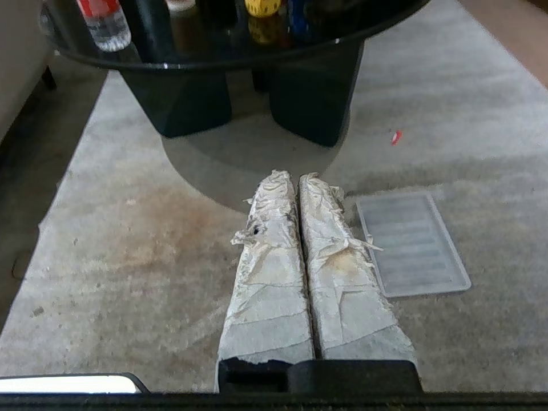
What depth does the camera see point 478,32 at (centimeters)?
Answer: Approximately 148.3 centimeters.
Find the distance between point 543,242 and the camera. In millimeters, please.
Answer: That's 840 millimeters.
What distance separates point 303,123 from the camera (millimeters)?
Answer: Somewhere near 1090 millimeters.
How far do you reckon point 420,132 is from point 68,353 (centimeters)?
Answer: roughly 108.5 centimeters
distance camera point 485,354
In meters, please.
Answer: Maybe 0.692 meters.
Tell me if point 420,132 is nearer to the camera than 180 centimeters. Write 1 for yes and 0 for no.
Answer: 1
